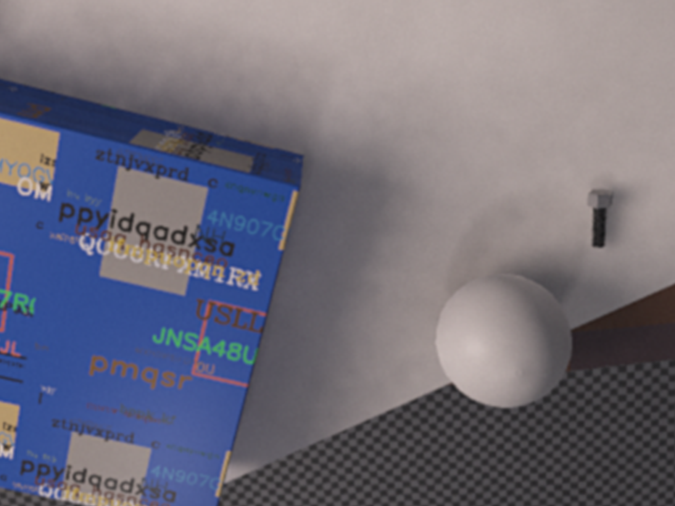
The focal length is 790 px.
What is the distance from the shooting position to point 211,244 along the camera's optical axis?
0.299m

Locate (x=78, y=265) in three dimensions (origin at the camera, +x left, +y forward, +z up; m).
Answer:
(0.100, 0.301, -0.005)

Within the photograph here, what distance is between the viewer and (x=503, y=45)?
32.4 cm

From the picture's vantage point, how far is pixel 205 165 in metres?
0.288

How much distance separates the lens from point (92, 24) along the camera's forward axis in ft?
1.039

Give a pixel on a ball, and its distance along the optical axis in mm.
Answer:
(503, 340), 312 mm

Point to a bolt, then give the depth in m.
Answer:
(600,216), 0.343 m

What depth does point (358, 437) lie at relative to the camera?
3.912 ft

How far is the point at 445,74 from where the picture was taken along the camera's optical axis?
1.074 feet

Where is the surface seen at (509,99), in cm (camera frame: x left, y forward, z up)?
(-7.3, 33.1, 6.5)

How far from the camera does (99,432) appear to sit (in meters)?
0.328

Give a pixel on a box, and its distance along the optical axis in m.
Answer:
(24, 284), 0.304 m

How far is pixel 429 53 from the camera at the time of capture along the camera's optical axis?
12.76 inches
